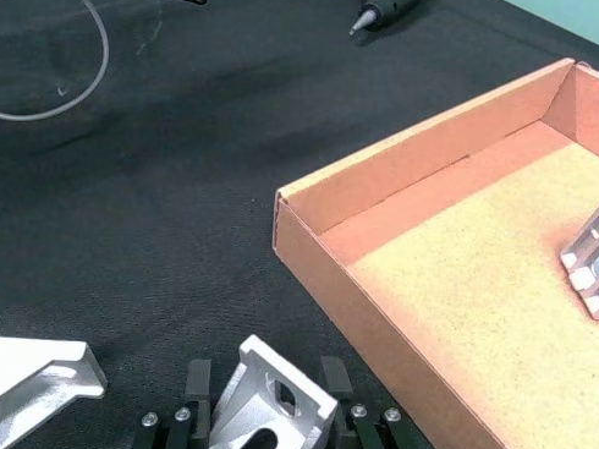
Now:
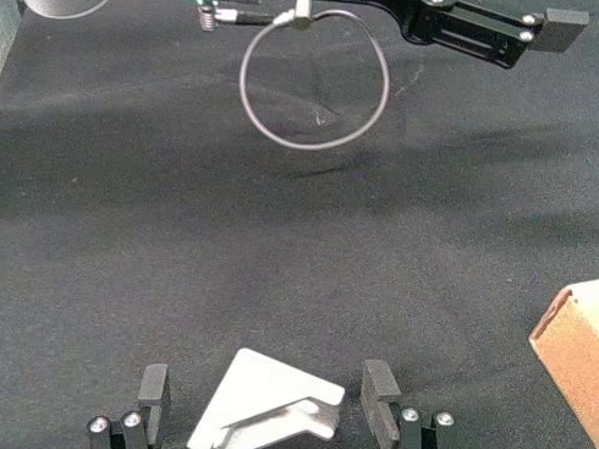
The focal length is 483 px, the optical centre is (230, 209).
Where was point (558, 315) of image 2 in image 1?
[279, 217]
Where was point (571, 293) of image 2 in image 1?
[280, 195]
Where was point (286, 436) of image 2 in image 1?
[57, 409]
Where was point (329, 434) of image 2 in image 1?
[100, 391]
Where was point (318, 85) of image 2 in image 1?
[58, 56]
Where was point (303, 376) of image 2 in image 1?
[44, 343]
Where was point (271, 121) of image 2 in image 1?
[10, 101]
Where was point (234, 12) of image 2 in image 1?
out of view
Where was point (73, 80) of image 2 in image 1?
out of view
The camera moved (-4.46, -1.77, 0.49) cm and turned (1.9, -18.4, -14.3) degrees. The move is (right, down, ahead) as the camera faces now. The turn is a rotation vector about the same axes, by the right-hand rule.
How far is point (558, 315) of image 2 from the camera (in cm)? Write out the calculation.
Same point in image 1: (279, 217)
Lens distortion: small
Corrected for the turn = (279, 217) rotated by (-1.9, 18.4, 14.3) degrees = (439, 268)
Shift in x = 439 − 558 = -119 px
Pixels from centre = 439 − 230 = 209 px
Depth = (focal length × move right − pixels from centre × move ahead) / shift = (483 × (-4.46) − 209 × 0.49) / (-119) = (-2154.18 − 102.41) / (-119) = -2256.59 / (-119) = 19.0 cm
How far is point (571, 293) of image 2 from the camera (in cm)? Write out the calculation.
Same point in image 1: (280, 195)
Lens distortion: small
Corrected for the turn = (280, 195) rotated by (-1.9, 18.4, 14.3) degrees = (447, 245)
Shift in x = 447 − 571 = -124 px
Pixels from centre = 447 − 230 = 217 px
Depth = (focal length × move right − pixels from centre × move ahead) / shift = (483 × (-4.46) − 217 × 0.49) / (-124) = (-2154.18 − 106.33) / (-124) = -2260.51 / (-124) = 18.2 cm
